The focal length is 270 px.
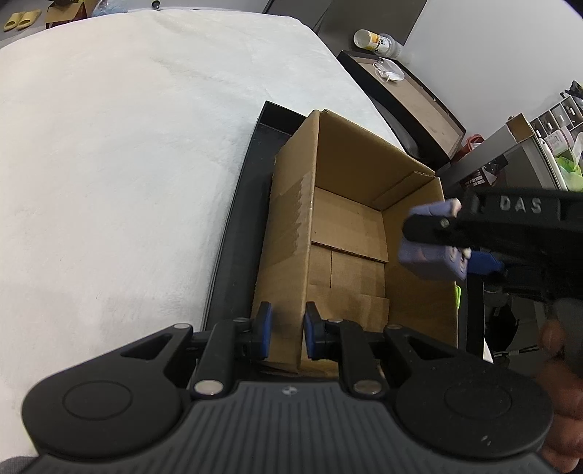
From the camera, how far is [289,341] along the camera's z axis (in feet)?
0.431

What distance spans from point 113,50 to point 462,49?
0.931m

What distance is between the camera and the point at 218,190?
0.244 m

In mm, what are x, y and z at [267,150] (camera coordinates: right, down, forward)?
(-22, -102, 283)

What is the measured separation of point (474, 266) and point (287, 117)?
245 mm

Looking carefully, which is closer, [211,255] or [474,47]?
[211,255]

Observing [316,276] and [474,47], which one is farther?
[474,47]

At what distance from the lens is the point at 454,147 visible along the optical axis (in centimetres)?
57.3

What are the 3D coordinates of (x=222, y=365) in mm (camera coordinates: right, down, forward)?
(-18, 34, 69)

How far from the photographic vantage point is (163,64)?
269 millimetres

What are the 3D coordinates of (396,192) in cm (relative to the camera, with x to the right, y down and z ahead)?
(11.7, -5.5, 27.2)

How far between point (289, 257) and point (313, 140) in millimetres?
82

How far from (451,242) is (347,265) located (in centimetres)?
13.7

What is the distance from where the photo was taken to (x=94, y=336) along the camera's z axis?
0.507 feet

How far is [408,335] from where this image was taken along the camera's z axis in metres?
0.084

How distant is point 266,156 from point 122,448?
0.280m

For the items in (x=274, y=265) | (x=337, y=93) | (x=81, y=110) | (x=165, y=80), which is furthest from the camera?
(x=337, y=93)

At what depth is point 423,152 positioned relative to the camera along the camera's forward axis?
0.500 meters

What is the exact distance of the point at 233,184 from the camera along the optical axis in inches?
9.96

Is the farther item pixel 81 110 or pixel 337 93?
pixel 337 93

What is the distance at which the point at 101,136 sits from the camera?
20.6cm

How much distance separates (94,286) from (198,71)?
0.935 feet

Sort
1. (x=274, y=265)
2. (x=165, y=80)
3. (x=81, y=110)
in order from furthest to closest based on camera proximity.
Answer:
(x=165, y=80) > (x=81, y=110) > (x=274, y=265)
